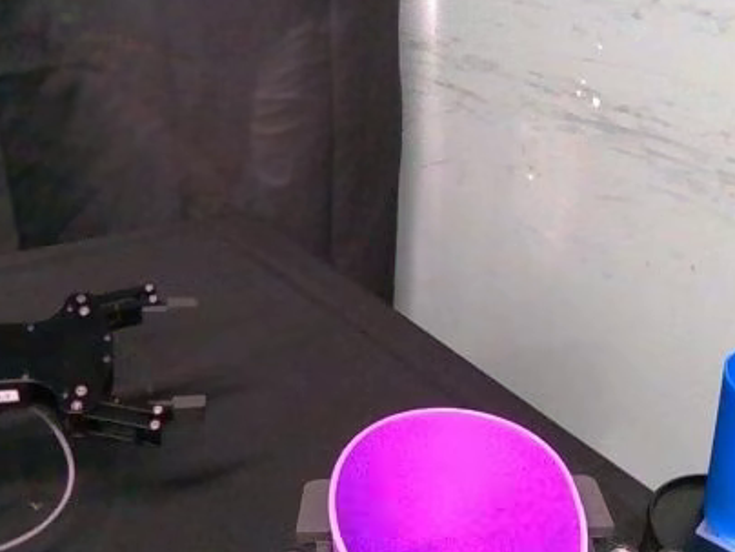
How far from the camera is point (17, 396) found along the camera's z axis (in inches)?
15.92

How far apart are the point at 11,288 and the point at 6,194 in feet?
0.392

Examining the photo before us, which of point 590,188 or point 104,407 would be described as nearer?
point 104,407

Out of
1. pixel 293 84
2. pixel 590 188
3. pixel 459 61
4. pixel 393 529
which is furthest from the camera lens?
pixel 459 61

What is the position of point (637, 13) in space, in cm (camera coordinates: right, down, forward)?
(27.7, -26.9, 72.0)

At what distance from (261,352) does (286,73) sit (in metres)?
0.408

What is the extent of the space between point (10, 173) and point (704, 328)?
0.758m

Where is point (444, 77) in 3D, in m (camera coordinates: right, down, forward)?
(0.110, -0.281, 1.011)

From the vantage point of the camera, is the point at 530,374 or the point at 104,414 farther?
the point at 530,374

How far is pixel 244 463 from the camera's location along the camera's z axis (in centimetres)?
51.1

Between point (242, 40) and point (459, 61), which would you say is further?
point (459, 61)

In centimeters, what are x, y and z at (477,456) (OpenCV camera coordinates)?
(2.5, 4.1, 16.2)

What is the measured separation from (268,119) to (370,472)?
79.8 centimetres

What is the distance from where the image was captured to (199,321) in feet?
2.258

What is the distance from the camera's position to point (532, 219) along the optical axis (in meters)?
0.920

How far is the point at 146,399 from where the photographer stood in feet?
1.885

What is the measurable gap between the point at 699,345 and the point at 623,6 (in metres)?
0.364

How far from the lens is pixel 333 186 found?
0.984 metres

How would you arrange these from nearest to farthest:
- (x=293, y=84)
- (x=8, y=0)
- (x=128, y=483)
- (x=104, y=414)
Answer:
(x=104, y=414)
(x=128, y=483)
(x=8, y=0)
(x=293, y=84)

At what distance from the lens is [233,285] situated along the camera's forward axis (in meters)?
0.757

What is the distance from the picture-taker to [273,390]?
591mm

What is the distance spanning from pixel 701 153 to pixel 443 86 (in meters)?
0.423

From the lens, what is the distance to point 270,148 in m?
0.928
